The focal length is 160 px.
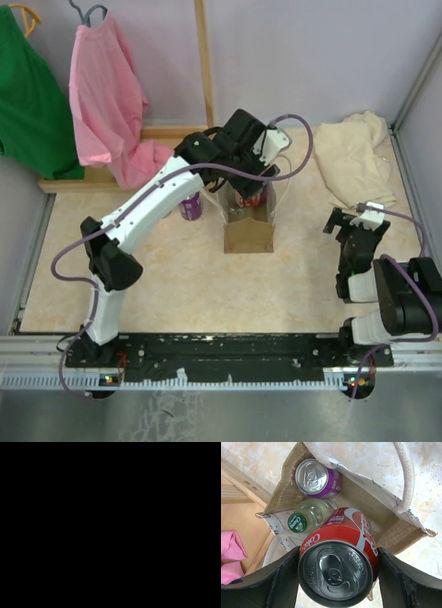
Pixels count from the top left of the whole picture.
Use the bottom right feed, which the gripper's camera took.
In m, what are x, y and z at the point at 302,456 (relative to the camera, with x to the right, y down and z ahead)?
(-0.043, -0.101, 0.242)

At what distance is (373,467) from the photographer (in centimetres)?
34.0

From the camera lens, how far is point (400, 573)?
8.5cm

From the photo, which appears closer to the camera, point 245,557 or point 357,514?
point 357,514

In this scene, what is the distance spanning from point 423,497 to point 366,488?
0.12 meters

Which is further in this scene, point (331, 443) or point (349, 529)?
point (331, 443)

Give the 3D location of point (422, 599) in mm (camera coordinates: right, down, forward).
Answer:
(35, 29, 60)

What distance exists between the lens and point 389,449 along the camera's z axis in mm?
328

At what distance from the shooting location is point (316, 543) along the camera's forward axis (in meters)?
0.11

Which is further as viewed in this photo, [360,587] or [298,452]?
[298,452]

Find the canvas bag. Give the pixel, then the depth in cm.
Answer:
(369, 501), 35.2 cm

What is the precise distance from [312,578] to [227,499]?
0.28 m

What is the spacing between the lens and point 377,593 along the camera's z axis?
1.254 feet

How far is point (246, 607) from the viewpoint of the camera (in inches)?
2.39

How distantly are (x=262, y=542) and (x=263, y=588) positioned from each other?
0.38 m

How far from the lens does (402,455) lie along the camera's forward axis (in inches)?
5.21

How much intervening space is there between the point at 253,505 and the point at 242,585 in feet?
1.28

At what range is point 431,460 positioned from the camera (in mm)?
313
